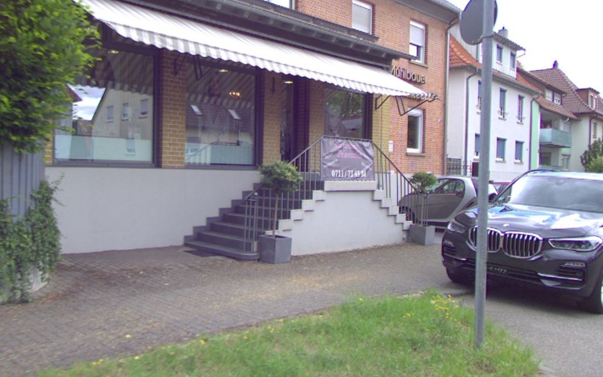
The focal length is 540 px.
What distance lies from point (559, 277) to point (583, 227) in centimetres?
68

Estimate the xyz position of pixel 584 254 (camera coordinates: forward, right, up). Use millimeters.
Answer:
(6961, 3248, -738)

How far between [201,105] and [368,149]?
11.8 feet

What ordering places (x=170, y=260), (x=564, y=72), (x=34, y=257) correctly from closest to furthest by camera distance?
(x=34, y=257), (x=170, y=260), (x=564, y=72)

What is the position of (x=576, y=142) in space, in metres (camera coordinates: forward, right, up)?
(49.04, 22.28, 3.65)

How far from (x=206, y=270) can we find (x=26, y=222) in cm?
280

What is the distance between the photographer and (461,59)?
29943 mm

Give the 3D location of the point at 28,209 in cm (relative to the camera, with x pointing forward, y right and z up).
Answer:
(532, -290, -21)

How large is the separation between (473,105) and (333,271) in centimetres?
2466

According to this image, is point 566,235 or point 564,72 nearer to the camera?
point 566,235

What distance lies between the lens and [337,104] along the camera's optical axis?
13.7m

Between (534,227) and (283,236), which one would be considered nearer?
(534,227)

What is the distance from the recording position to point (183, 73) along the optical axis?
9525mm

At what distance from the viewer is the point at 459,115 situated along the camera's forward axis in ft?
99.2

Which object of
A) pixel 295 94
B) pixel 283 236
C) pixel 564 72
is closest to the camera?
pixel 283 236

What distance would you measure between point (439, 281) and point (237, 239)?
3209mm

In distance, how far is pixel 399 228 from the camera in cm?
1245

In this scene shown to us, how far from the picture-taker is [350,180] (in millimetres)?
10871

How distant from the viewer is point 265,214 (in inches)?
389

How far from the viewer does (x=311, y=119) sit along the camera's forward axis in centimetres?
1231

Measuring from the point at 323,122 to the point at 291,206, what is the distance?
11.5 ft

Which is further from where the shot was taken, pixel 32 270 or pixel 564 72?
pixel 564 72

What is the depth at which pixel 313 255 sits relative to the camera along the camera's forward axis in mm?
9620
